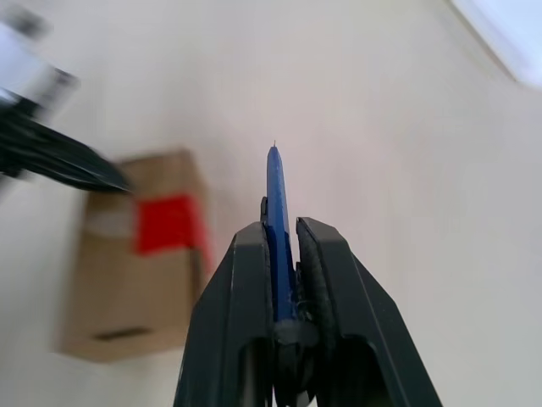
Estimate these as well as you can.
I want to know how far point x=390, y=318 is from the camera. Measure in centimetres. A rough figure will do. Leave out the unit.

6

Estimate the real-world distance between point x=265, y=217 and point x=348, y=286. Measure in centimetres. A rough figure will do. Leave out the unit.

4

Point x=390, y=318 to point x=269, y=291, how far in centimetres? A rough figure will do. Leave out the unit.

2

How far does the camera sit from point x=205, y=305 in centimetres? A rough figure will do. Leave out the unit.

6

